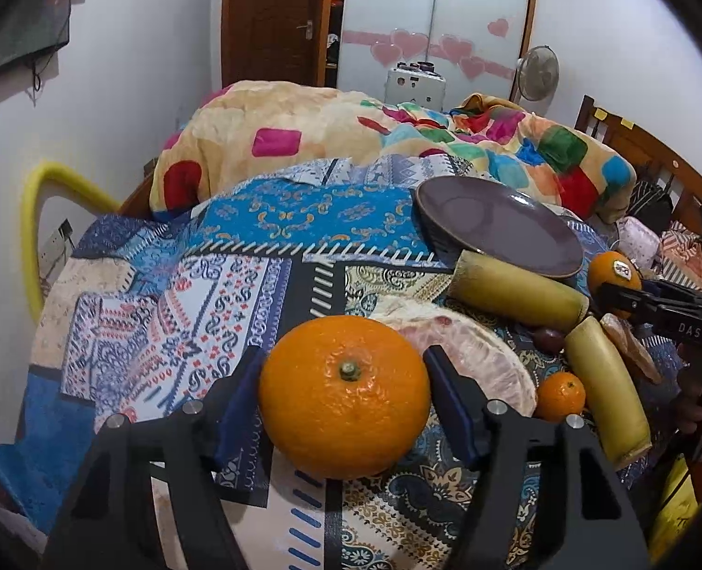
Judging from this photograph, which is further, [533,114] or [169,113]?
[169,113]

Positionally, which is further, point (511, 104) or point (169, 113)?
point (169, 113)

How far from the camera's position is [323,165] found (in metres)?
0.446

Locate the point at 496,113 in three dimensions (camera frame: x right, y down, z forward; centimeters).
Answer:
(53.1, -61.3, 80.1)

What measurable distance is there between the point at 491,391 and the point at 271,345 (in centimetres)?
12.6

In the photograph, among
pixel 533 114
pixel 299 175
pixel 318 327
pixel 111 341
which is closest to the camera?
pixel 318 327

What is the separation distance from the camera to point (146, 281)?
0.298m

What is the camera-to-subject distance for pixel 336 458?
77mm

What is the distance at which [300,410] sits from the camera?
0.080m

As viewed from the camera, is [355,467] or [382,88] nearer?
[355,467]

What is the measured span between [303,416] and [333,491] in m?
0.060

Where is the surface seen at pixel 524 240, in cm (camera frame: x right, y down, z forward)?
(18.2, -4.5, 25.8)

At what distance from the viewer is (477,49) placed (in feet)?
4.551

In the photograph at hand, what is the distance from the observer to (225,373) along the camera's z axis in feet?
0.468

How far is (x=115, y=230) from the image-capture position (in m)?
0.350

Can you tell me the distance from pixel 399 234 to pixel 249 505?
23.3 centimetres

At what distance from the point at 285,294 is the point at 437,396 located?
0.128 metres

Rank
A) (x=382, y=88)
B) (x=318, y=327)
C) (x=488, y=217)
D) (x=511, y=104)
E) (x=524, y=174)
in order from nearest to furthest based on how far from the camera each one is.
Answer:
(x=318, y=327) < (x=488, y=217) < (x=524, y=174) < (x=511, y=104) < (x=382, y=88)

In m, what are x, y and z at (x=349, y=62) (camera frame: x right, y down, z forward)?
(-0.001, -1.503, 1.512)

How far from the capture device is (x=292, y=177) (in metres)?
0.393

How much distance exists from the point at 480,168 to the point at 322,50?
164.3 cm

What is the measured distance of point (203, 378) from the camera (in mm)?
138

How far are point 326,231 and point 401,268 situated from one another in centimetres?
7.2
